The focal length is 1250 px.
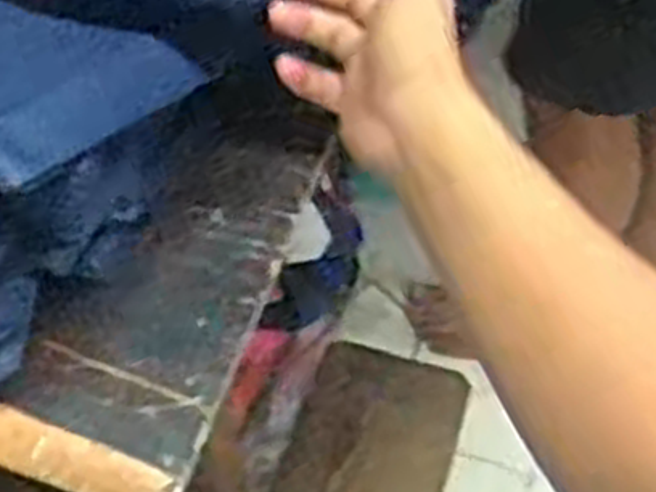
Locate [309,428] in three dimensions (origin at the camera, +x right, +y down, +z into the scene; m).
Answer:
(-0.022, 0.204, 1.411)

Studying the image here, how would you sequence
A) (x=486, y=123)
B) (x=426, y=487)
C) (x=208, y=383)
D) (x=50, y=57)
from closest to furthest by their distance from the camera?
(x=486, y=123) < (x=50, y=57) < (x=208, y=383) < (x=426, y=487)

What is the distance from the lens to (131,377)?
801 mm

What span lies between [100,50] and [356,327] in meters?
0.678

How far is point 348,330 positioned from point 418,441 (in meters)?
0.138

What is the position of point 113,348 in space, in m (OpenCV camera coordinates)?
(-0.140, 0.067, 0.810)

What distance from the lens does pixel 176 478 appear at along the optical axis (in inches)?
29.98

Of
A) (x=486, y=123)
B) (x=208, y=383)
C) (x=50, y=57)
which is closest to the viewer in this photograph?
(x=486, y=123)

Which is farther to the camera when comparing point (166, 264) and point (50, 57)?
point (166, 264)

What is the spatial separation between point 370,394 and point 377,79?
33.18 inches

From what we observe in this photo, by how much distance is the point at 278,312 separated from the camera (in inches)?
52.44

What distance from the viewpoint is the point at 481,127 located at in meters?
0.539

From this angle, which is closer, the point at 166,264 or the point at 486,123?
the point at 486,123

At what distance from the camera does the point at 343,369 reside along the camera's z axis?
1371mm

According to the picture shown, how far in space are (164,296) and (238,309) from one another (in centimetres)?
5.0

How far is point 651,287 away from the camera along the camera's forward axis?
0.501 meters

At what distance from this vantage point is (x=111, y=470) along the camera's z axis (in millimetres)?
772

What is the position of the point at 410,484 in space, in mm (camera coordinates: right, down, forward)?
(86, 257, 1382)

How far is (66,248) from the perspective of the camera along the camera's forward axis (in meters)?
0.783

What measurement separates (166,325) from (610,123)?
737 millimetres

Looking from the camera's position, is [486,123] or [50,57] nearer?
[486,123]

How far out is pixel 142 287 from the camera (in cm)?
82.6

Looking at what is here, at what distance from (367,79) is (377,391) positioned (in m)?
0.830
